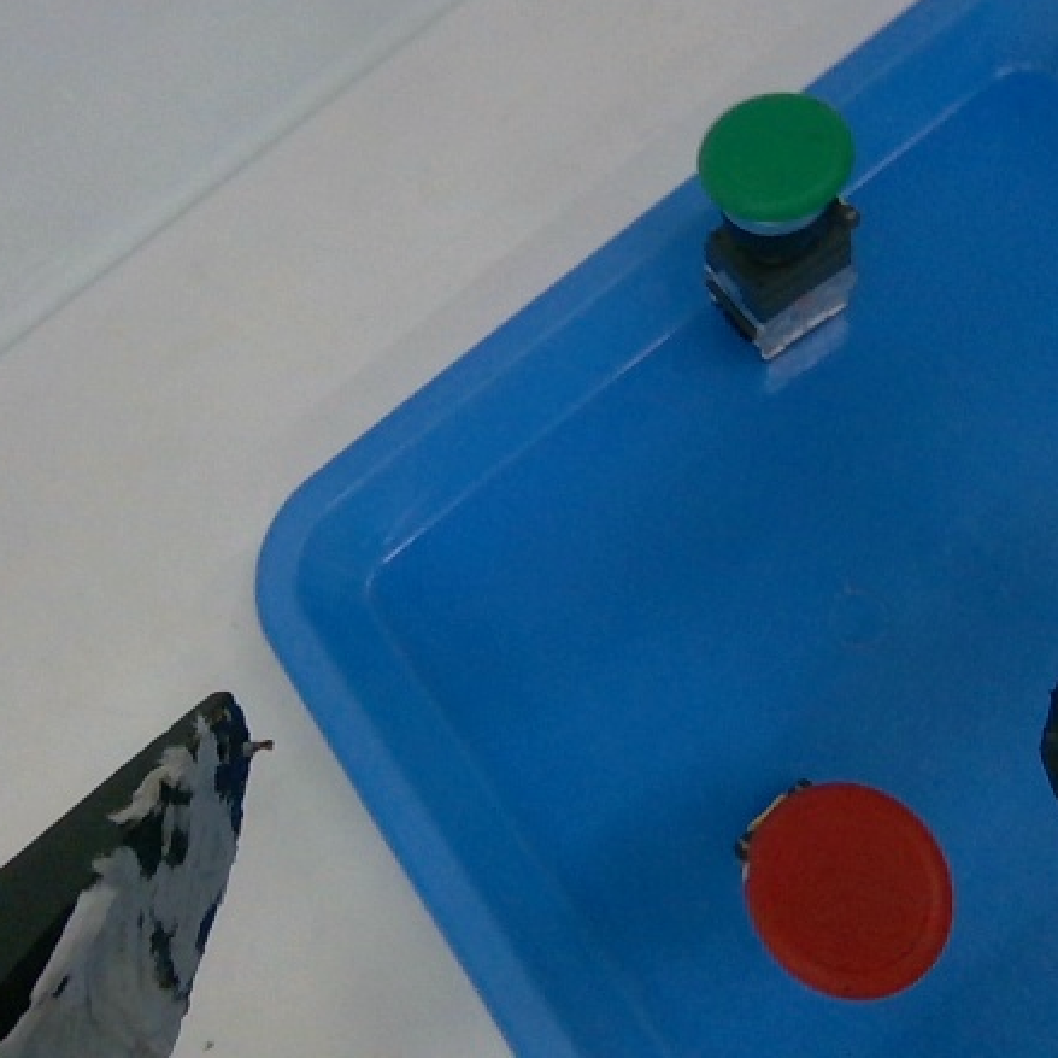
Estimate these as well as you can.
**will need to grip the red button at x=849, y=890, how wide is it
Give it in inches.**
Probably around 1.5 in.

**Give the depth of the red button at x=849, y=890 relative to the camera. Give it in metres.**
About 0.181 m.

